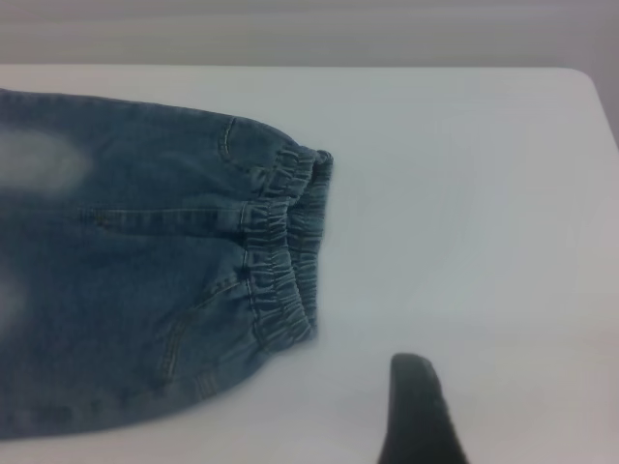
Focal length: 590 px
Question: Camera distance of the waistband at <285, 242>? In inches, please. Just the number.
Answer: 21.1

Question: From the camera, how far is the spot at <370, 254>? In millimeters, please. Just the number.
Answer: 535

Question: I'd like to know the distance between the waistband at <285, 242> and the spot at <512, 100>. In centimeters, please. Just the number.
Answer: 32.1

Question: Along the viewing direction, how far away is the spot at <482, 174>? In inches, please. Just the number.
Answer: 23.3

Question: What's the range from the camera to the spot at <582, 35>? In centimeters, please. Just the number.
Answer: 74.2

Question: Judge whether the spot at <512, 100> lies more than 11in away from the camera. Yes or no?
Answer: Yes

